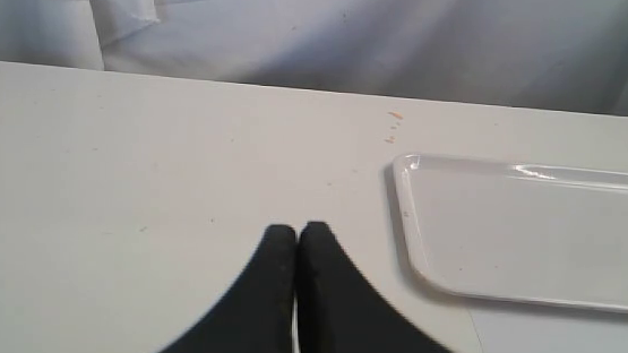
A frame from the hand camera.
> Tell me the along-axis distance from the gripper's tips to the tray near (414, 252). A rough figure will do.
28 centimeters
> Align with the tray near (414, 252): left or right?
Right
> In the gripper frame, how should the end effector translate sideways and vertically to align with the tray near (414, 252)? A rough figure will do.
9 centimeters right / 17 centimeters down
